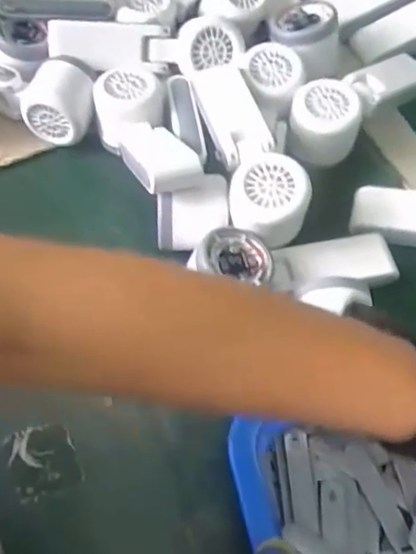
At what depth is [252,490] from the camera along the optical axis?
377mm

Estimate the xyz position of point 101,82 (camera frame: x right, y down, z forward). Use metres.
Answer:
(-0.095, -0.169, 0.536)

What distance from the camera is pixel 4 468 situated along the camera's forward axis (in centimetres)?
39.9

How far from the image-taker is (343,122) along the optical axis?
516 mm

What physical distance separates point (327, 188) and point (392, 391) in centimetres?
34.4

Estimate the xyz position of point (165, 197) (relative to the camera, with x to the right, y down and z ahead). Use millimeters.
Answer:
(-33, -59, 454)

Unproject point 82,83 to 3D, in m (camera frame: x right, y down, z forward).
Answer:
(-0.113, -0.171, 0.541)

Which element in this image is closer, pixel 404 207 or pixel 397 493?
pixel 397 493

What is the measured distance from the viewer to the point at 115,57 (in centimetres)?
56.6

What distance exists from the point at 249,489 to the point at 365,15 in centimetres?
49.6

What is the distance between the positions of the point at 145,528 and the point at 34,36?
46.2 cm

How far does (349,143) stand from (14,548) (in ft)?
1.395

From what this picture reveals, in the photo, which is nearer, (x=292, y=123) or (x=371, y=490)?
(x=371, y=490)

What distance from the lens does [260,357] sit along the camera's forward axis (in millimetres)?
286

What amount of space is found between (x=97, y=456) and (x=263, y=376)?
17.9cm

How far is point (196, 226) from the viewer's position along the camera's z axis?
0.475 metres

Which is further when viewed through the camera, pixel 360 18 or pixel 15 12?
pixel 360 18

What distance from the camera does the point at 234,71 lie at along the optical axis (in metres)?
0.547

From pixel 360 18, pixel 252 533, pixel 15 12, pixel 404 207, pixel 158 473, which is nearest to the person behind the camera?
pixel 252 533

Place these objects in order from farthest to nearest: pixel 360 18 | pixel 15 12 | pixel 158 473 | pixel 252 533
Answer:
pixel 360 18 > pixel 15 12 > pixel 158 473 > pixel 252 533

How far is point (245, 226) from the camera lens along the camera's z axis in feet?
1.472

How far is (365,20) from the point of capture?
0.641 metres

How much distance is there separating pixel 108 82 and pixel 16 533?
377mm
